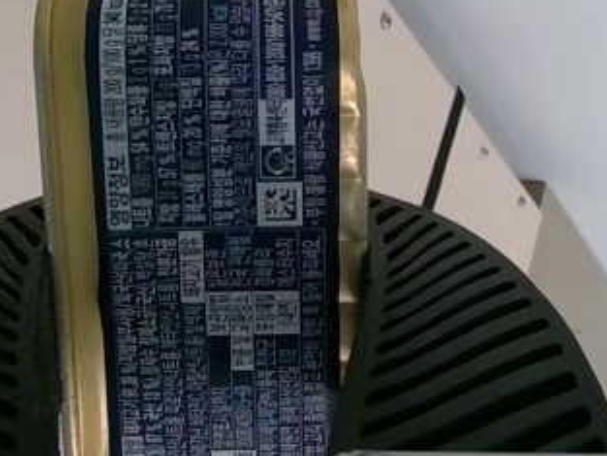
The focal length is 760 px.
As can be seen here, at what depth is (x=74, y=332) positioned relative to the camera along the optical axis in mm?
113

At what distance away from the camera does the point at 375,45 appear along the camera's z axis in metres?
0.679

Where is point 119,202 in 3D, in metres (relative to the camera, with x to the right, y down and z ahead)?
(-0.027, -0.004, 0.111)

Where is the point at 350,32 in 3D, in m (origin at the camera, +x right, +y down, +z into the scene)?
(0.007, -0.029, 0.111)

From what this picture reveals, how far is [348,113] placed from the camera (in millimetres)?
112

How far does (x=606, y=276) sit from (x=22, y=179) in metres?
1.052

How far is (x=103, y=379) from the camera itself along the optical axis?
0.379 feet

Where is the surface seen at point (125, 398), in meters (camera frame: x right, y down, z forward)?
(-0.028, 0.026, 0.116)

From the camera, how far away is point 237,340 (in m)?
0.116

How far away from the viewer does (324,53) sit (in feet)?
0.362

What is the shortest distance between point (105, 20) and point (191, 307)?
44mm

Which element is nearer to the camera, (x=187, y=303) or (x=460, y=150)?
(x=187, y=303)

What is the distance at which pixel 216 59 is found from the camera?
0.358 ft

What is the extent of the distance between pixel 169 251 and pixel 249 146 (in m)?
0.020

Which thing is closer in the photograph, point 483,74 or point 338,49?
point 338,49

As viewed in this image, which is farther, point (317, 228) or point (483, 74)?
point (483, 74)

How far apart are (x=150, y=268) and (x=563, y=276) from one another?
1088 millimetres

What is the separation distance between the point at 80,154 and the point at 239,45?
0.028 m

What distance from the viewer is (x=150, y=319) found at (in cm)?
11.4

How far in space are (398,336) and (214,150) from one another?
0.038 metres

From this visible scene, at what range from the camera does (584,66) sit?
763 mm
